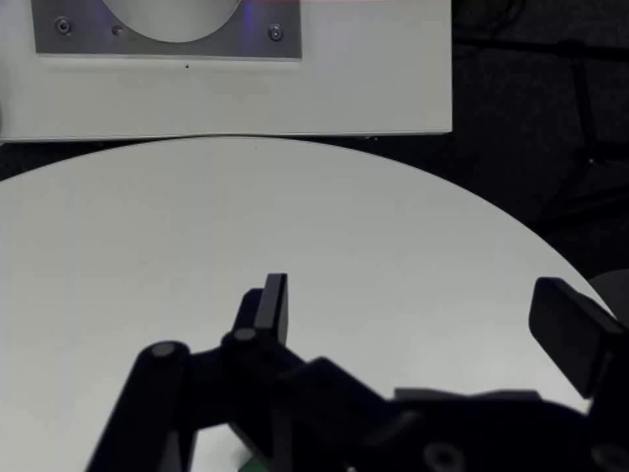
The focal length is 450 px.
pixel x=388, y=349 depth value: 20.5 inches
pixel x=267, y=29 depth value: 18.4 inches
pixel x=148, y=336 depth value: 18.6 inches
